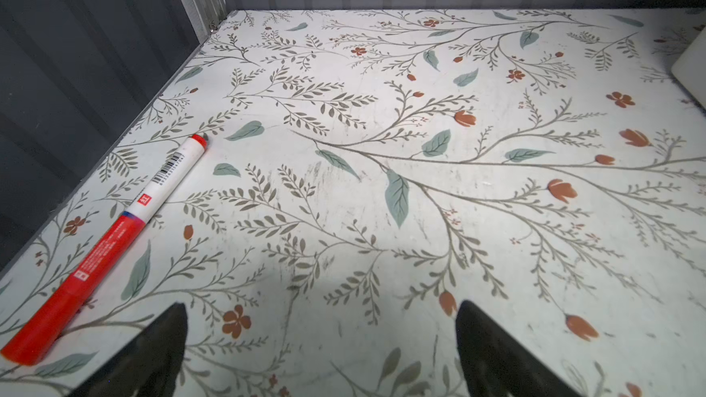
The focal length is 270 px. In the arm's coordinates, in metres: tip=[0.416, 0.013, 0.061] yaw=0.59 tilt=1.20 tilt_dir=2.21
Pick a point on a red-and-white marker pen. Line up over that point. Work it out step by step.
Red-and-white marker pen: at (26, 350)
Where the gripper would land: (328, 348)
Error right in the image ≈ -0.147 m
Error up in the image ≈ 0.001 m
Image right, in the arm's axes = (cos(yaw), sin(yaw)) = (cos(0.59), sin(0.59)) = (0.831, 0.556)
Image up, in the arm's axes = (-sin(yaw), cos(yaw)) = (-0.556, 0.831)
Move = error right * image right + error up * image up = -0.147 * (0.831, 0.556) + 0.001 * (-0.556, 0.831) = (-0.123, -0.081) m
Goal = tip + move = (0.416, 0.013) + (-0.123, -0.081) = (0.293, -0.068) m
Length of the move = sqrt((-0.123)^2 + (-0.081)^2) = 0.147 m
Already lined up (within 0.02 m)? 0.147 >= 0.02, so no
